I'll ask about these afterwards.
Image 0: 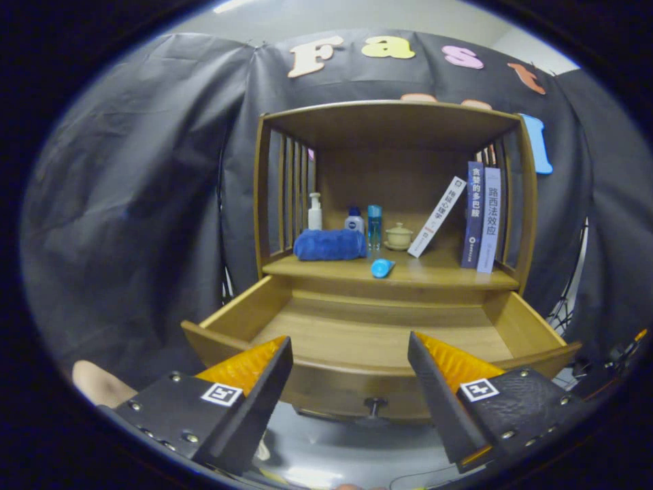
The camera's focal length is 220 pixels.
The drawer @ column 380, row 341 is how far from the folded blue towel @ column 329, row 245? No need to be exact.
26 centimetres
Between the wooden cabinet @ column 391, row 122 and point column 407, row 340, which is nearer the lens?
point column 407, row 340
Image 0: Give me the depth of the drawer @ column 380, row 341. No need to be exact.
37 centimetres
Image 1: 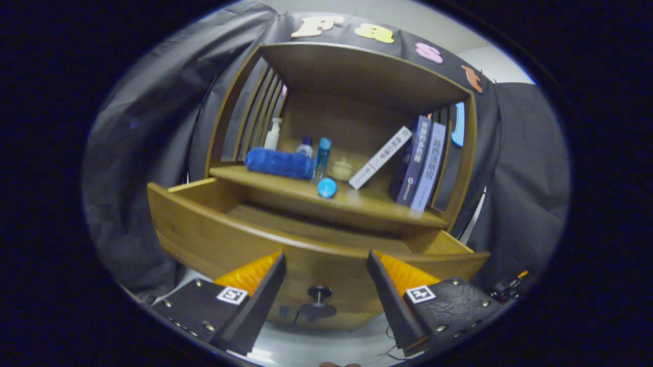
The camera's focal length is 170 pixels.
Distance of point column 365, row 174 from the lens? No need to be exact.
46 centimetres
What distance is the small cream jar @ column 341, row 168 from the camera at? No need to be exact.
52 centimetres
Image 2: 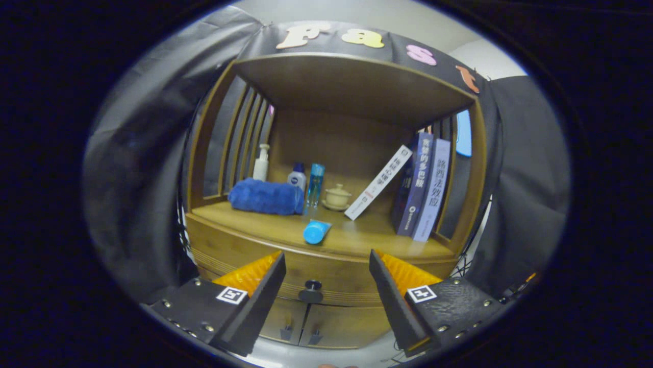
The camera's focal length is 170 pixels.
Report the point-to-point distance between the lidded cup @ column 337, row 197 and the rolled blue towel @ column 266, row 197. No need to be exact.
21 centimetres
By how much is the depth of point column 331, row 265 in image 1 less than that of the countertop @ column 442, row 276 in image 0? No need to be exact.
24 centimetres
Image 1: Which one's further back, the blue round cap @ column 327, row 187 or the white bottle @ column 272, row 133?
the white bottle
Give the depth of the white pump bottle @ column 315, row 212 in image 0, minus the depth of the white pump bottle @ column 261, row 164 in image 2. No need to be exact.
19 centimetres
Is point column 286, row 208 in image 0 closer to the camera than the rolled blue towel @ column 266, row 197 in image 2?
no
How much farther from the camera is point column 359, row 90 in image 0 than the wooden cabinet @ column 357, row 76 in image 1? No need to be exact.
32 centimetres
